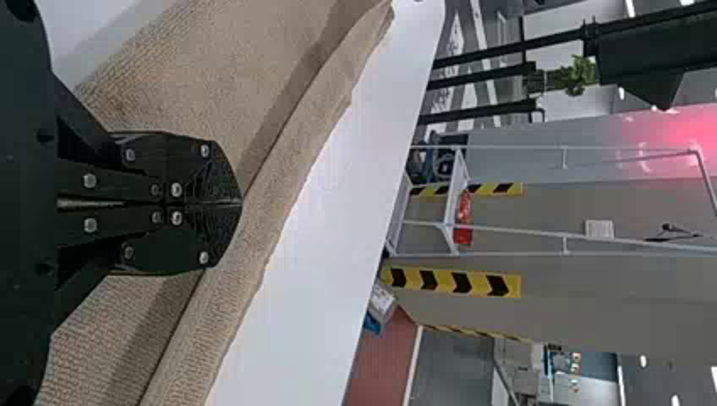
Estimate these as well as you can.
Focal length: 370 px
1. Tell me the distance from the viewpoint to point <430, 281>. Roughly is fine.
Roughly 2.1 m from the viewpoint.
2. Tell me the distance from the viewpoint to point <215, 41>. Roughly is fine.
Roughly 0.2 m from the viewpoint.
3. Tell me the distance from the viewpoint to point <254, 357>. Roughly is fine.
Roughly 0.3 m from the viewpoint.
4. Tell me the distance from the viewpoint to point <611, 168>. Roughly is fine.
Roughly 2.0 m from the viewpoint.
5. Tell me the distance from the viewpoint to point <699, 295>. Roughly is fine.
Roughly 1.5 m from the viewpoint.
